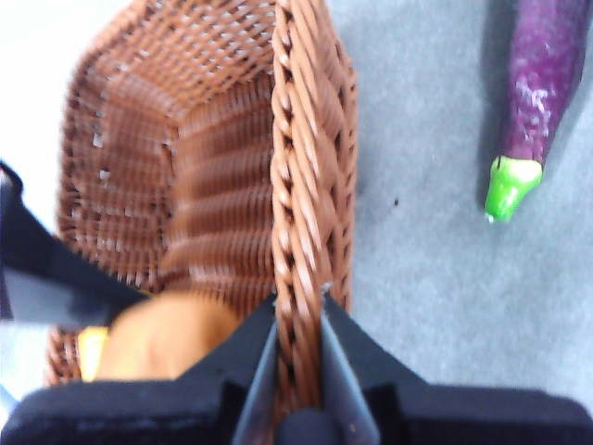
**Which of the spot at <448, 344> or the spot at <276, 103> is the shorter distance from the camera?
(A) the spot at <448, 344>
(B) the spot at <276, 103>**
B

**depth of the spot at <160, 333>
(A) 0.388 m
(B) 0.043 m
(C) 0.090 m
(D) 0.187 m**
D

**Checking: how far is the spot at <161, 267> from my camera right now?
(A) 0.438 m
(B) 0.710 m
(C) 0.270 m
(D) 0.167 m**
C

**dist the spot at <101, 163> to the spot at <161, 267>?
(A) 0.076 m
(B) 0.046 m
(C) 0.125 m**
A

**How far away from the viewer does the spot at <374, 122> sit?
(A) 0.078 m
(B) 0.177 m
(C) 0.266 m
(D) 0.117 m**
C

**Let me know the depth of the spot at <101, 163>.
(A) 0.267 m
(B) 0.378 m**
A

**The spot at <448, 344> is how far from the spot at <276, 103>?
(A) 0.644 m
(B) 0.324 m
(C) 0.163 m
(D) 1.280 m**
C

